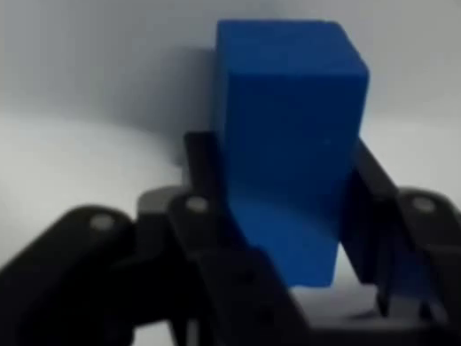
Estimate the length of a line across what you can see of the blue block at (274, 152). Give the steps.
Actual span ≈ 2.9 cm
Edges: (220, 150), (353, 156)
Span in the image = √((353 - 220)² + (156 - 150)²) = 133 px
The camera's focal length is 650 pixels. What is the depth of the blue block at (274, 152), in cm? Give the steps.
Depth = focal length × actual span / span in the image = 650 × 2.9 / 133 = 14.2 cm
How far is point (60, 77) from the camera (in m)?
0.18
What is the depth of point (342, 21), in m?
0.18
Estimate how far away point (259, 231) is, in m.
0.15
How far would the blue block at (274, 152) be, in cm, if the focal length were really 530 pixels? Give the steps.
Depth = focal length × actual span / span in the image = 530 × 2.9 / 133 = 11.6 cm
